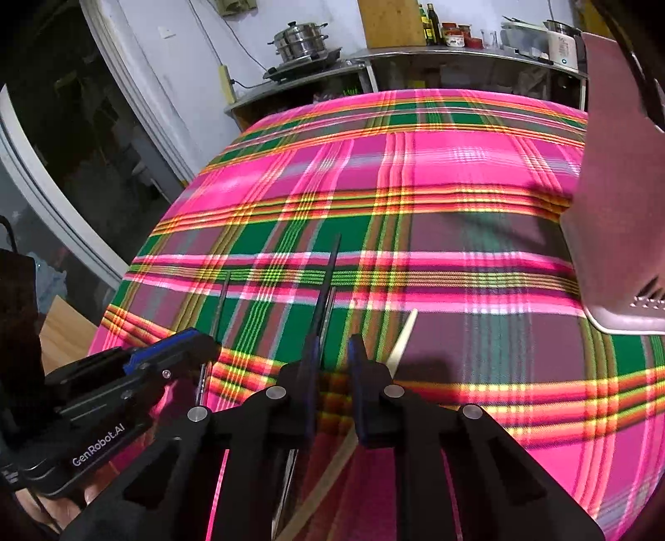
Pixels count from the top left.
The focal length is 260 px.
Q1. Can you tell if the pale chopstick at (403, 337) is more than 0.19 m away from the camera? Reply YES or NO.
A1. NO

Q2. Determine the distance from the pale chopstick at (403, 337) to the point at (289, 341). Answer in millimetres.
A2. 63 mm

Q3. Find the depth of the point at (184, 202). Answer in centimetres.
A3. 31.8 cm

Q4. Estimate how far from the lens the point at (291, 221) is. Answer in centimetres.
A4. 20.6 cm

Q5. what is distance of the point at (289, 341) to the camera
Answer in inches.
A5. 5.6 in

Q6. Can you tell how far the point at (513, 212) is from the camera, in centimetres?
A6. 14.1 cm

